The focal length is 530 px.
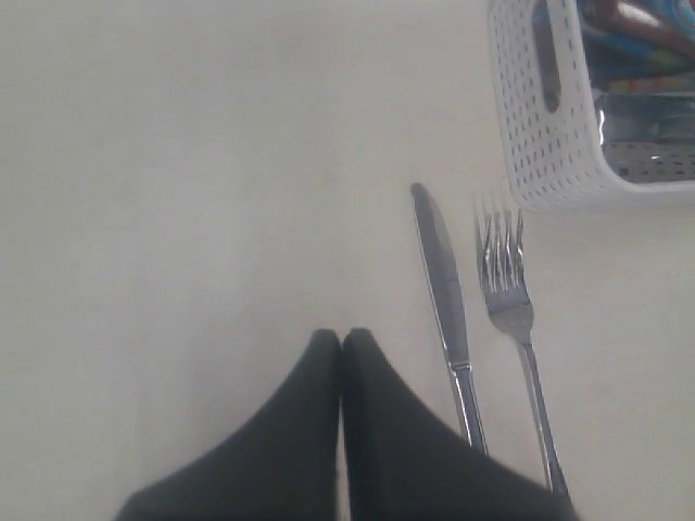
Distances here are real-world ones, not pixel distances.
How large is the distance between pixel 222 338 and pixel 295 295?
42mm

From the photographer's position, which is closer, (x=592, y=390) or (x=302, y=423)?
(x=302, y=423)

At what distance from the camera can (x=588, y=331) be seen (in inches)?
11.60

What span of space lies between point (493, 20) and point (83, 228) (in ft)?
0.810

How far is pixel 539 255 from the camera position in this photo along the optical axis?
0.976ft

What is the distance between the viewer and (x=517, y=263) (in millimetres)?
295

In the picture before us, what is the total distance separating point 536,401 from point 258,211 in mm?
177

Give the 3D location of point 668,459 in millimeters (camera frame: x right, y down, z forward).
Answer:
(174, 120, 290)

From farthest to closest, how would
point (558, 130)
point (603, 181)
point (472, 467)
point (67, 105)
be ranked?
point (67, 105) → point (558, 130) → point (603, 181) → point (472, 467)

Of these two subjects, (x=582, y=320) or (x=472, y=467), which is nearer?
(x=472, y=467)

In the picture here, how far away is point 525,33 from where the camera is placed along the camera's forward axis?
0.883 ft

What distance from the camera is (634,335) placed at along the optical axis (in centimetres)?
29.8

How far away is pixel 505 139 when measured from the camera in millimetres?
299

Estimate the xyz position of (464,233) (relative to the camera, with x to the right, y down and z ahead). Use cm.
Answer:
(6.5, -0.2, 29.3)

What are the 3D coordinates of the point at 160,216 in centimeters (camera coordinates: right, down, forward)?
(-9.3, -1.0, 26.8)

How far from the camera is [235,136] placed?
0.923ft

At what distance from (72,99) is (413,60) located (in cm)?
18.2

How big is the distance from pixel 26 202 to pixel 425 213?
0.653ft

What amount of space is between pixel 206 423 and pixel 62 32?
8.28 inches

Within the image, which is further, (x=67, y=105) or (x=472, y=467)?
(x=67, y=105)

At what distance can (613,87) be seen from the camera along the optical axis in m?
0.285

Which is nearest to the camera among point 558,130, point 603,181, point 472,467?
point 472,467

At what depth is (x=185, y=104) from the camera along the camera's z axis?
28.0 centimetres
